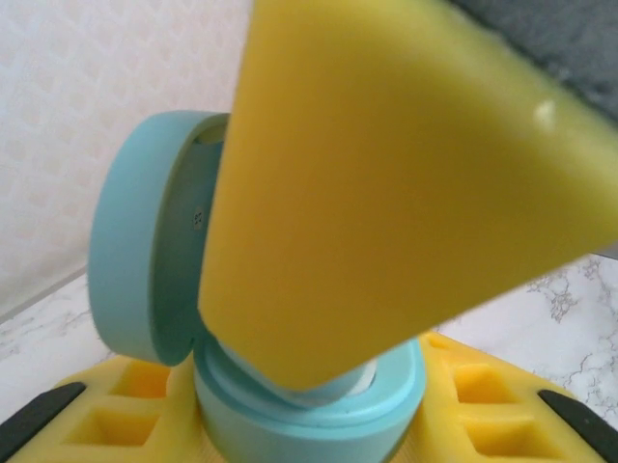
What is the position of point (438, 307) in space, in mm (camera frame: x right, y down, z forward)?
(11, 6, 30)

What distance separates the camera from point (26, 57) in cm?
44.6

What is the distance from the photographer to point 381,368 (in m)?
0.057

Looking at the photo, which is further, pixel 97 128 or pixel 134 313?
pixel 97 128

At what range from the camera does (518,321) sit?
47.5cm

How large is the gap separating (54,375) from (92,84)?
381 millimetres

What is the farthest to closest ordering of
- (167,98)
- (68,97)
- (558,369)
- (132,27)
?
(167,98)
(132,27)
(68,97)
(558,369)

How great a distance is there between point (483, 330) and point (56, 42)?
0.643 metres

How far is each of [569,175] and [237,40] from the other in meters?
0.802

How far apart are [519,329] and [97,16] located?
2.241 feet

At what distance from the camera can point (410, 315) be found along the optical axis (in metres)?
0.031

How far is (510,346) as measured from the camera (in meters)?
0.443

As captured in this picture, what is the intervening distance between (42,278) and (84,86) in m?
0.285

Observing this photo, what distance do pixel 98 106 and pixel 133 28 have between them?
0.126 metres

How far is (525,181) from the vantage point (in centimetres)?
2.4

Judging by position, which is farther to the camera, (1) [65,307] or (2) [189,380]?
(1) [65,307]

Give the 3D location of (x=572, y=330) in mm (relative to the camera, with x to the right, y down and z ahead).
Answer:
(329, 124, 462)

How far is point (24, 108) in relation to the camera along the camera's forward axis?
46.1 cm

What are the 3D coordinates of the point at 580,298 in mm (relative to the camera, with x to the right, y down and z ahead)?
(371, 92, 504)

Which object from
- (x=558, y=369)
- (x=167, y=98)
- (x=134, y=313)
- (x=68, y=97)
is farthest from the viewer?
(x=167, y=98)

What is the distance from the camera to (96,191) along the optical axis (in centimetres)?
57.8

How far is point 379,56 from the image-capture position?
0.96 inches

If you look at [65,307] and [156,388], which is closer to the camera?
[156,388]
